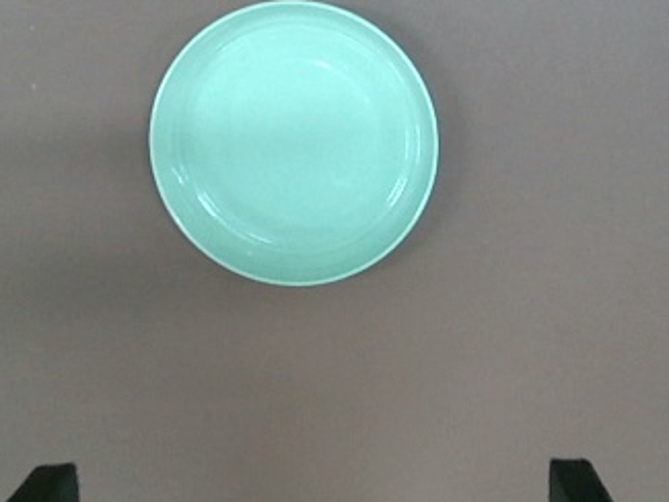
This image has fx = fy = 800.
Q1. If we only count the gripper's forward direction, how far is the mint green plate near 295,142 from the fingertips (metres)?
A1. Estimated 0.413 m.

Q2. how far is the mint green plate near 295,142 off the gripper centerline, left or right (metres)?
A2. 0.036 m left, more or less.

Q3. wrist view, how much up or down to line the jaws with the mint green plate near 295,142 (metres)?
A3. Offset is 0.043 m up.

